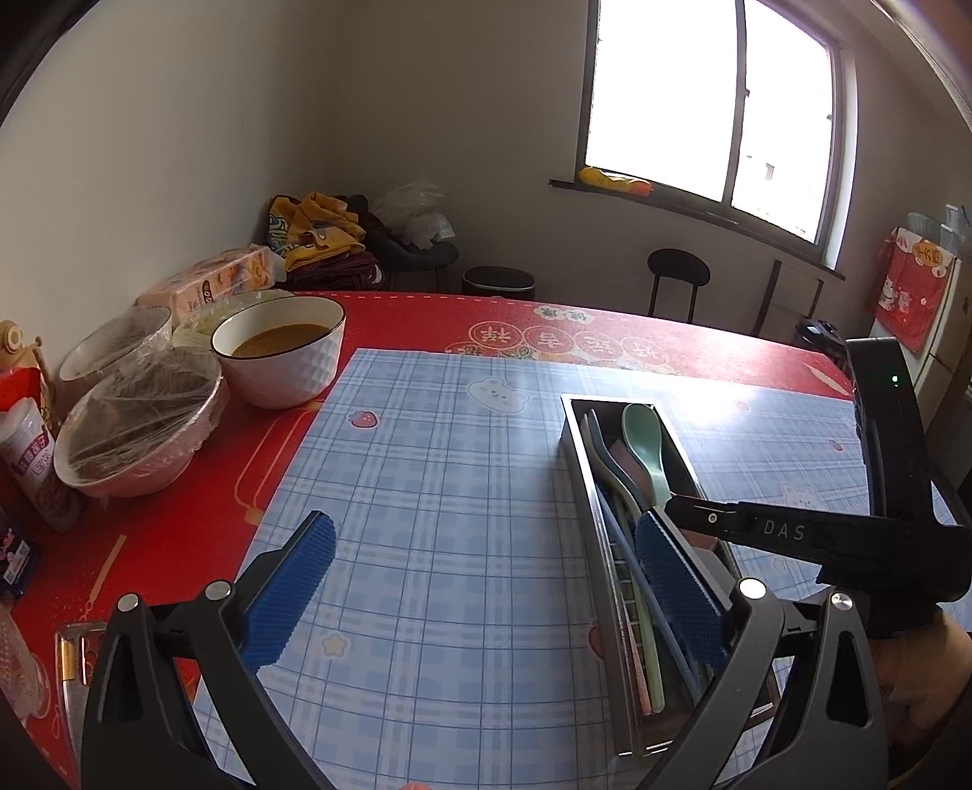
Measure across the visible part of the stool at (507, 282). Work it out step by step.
Real size ~ 22.2 cm
Edges: (463, 279), (534, 285)
Size in pixels = sqrt((534 - 463)**2 + (285 - 279)**2) = 71 px
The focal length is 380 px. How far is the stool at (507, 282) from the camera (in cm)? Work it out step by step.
Distance from the camera = focal length * real size / size in pixels = 380 * 22.2 / 71 = 118.8 cm
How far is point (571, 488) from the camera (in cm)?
28.7
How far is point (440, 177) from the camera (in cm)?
106.2
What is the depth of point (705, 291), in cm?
125.5
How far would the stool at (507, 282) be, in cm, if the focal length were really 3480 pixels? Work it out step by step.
Distance from the camera = focal length * real size / size in pixels = 3480 * 22.2 / 71 = 1088.1 cm
